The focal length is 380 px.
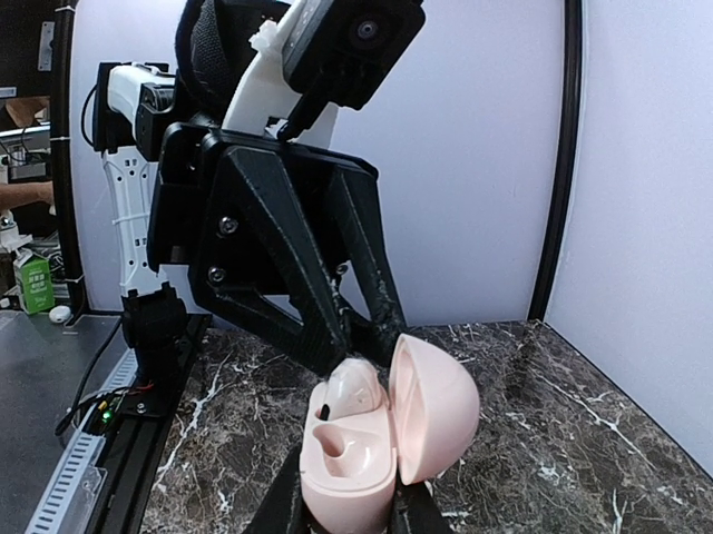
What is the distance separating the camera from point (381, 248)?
13.0 cm

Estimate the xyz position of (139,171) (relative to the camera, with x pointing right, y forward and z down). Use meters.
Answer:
(-0.266, 0.433, -0.124)

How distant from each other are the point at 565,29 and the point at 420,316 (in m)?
0.718

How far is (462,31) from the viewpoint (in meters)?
0.608

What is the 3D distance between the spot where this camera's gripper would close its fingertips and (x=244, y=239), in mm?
84

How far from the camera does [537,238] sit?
2.546ft

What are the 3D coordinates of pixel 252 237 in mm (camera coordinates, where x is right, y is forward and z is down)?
(-34, 137, -11)

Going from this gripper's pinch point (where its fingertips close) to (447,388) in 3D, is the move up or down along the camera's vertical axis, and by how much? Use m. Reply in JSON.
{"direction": "up", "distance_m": 0.027}

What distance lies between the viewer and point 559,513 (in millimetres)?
55

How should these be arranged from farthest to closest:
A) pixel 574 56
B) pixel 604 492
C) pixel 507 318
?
pixel 507 318, pixel 574 56, pixel 604 492

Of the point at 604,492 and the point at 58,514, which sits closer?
the point at 58,514

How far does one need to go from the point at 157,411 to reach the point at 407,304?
516 millimetres

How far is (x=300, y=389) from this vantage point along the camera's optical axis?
53.2cm

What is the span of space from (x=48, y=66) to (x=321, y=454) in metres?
0.951

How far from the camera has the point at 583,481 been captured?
35.3 centimetres

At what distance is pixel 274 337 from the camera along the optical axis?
0.394 feet

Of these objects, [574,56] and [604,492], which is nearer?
[604,492]

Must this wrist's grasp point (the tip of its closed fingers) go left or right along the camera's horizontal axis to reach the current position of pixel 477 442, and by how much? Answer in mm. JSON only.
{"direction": "right", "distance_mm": 167}

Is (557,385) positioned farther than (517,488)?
Yes

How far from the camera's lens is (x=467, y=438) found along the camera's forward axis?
7.0 centimetres

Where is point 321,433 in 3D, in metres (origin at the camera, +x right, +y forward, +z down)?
(-0.006, 0.084, 0.039)

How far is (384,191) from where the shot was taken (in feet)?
2.269

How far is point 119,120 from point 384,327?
1.496 ft

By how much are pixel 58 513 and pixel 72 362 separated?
0.308 m

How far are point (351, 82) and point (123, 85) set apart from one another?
0.334m

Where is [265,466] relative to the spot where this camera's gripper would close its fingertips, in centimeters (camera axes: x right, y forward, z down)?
(-9.2, 29.4, 17.4)

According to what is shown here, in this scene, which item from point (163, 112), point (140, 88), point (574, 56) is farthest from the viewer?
point (574, 56)
